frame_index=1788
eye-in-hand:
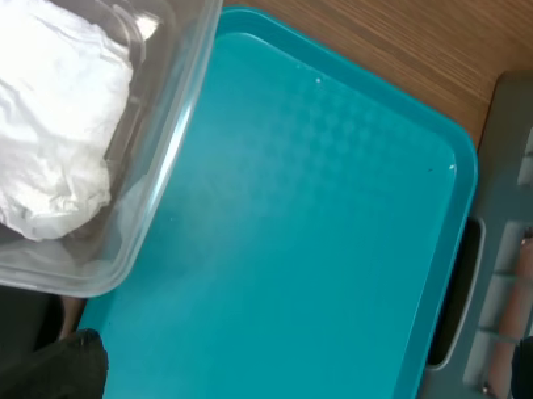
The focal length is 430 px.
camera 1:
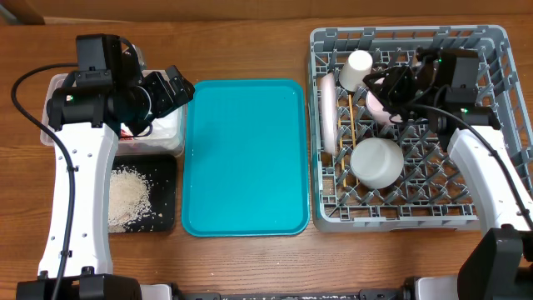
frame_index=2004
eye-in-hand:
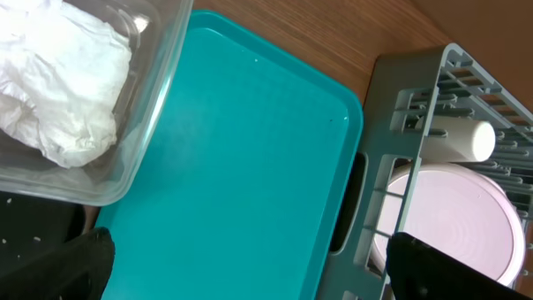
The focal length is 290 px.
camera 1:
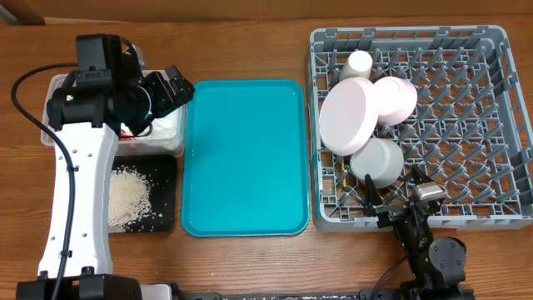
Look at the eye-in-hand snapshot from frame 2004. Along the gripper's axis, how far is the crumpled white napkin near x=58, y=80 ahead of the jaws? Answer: 6.4 inches ahead.
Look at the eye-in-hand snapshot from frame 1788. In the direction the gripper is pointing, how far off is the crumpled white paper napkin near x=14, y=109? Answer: The crumpled white paper napkin near x=14, y=109: 6.3 inches.
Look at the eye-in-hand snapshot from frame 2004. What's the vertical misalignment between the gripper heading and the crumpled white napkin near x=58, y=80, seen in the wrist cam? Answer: Should be 0.6 inches up.
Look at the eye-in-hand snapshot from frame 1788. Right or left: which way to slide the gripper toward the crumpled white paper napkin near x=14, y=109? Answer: Left for the crumpled white paper napkin near x=14, y=109.
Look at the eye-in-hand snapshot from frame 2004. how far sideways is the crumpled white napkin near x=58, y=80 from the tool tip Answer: I'd say 6.3 inches left.
